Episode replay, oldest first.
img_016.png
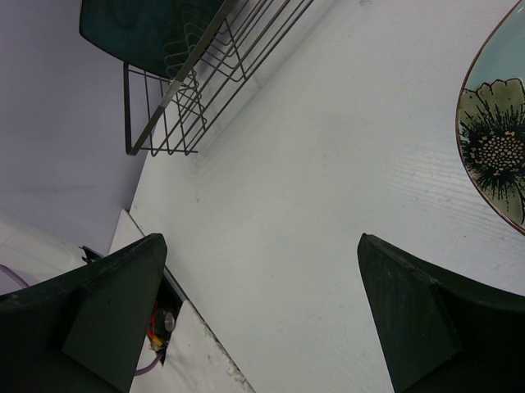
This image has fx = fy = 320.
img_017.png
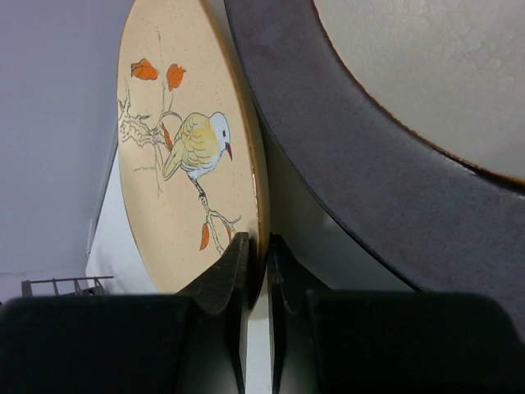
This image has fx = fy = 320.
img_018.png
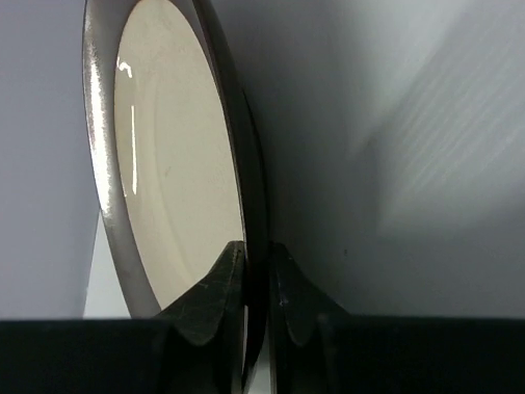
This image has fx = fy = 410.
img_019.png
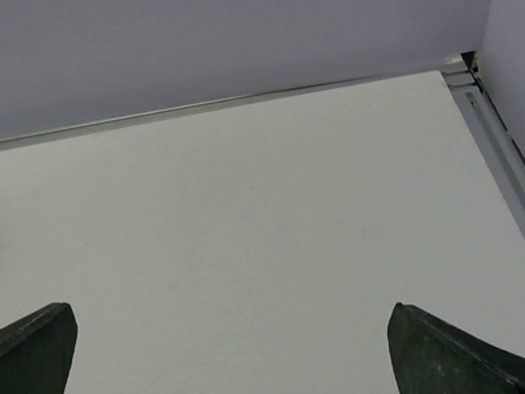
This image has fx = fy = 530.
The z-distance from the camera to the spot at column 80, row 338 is 53.3 centimetres.
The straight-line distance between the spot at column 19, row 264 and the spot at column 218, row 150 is 28.8 centimetres.
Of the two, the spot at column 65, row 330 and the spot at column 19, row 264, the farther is the spot at column 19, row 264.
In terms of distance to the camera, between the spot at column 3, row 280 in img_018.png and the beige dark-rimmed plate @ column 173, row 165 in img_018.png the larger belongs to the spot at column 3, row 280 in img_018.png.
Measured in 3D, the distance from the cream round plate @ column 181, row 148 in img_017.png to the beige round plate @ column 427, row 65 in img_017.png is 15.3 centimetres.
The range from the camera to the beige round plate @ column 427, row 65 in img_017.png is 8.0 centimetres.
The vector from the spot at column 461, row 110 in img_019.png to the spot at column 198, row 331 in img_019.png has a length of 44.0 centimetres.
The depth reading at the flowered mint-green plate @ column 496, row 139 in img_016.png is 21.3 centimetres.
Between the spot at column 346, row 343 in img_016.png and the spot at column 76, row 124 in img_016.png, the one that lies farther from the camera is the spot at column 76, row 124 in img_016.png.
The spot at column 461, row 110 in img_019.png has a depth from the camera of 69.9 centimetres.
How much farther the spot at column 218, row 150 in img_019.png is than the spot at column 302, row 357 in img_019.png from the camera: 21.5 centimetres.
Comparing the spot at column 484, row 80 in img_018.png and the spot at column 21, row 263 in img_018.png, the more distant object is the spot at column 21, row 263 in img_018.png.
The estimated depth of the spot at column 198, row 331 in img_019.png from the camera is 51.8 centimetres.
